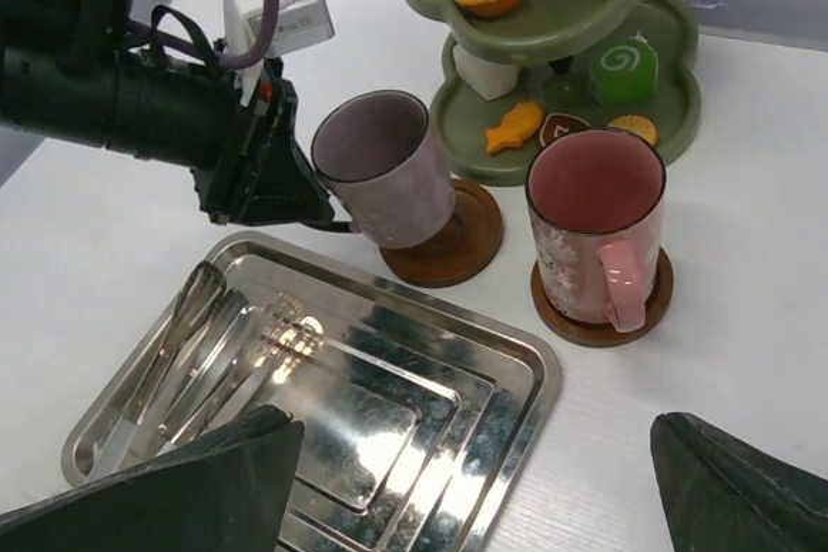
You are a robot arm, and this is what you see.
**How far is the pink mug at (596, 174) in front of your fingers, counting only the direction they point?**
Roughly 0.257 meters ahead of the tips.

**Tell me the along-axis distance from the gripper's tips to the tray at (419, 385).**
Approximately 0.194 meters.

**tcp to the mauve mug at (376, 156) along the approach axis, how far**
About 0.306 meters along the axis.

**How far forward along the gripper's pointing direction does the brown coaster at (436, 264) sit relative to the gripper's fingertips?**
About 0.294 meters along the axis.

**is the brown coaster at (436, 264) on the gripper's right side**
No.

**How far do the fingertips need to slide left or right to match up with the tray at (419, 385)?**
That's 0.047 meters to the left.

